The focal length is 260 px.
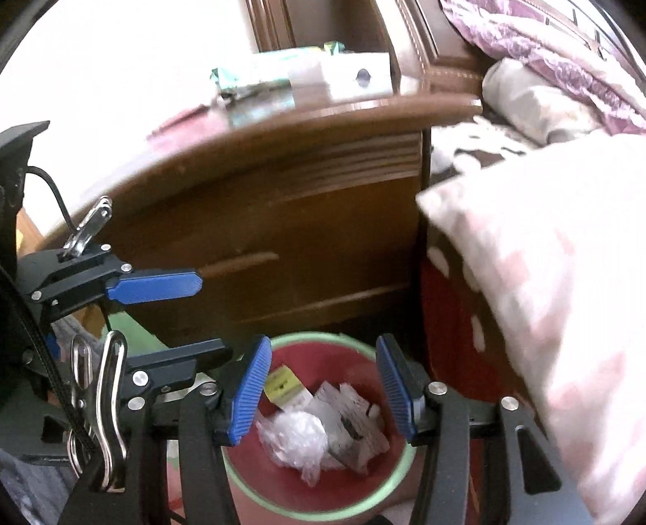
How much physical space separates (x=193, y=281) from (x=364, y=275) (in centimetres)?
19.2

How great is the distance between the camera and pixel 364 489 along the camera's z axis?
22.5cm

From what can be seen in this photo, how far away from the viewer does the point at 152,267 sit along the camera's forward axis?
22.5cm

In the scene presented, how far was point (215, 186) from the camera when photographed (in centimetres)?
17.8

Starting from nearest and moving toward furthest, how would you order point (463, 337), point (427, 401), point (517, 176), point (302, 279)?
point (427, 401)
point (517, 176)
point (463, 337)
point (302, 279)

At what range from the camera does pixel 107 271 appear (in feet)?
0.34

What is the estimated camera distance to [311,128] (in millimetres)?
132

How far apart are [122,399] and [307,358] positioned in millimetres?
305

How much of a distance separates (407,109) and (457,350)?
0.22 metres

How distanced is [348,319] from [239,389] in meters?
0.27

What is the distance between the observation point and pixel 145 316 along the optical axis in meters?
0.28

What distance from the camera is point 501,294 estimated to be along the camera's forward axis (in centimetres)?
9.7

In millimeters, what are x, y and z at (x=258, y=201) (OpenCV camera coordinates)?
(-52, -49, 197)

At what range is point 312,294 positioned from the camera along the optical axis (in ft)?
0.97

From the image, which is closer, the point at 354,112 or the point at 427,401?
the point at 427,401

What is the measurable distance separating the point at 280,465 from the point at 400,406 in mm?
384

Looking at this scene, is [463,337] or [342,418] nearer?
[463,337]

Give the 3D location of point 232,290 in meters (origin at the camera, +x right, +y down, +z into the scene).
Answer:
(-0.100, 0.030, 0.271)

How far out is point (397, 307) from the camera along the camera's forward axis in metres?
0.34

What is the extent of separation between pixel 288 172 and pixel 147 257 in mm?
166

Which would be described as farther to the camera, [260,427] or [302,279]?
[260,427]

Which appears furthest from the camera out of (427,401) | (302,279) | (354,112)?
(302,279)

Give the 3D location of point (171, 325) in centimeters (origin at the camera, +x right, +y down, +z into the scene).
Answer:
(-21.2, 8.5, 30.3)
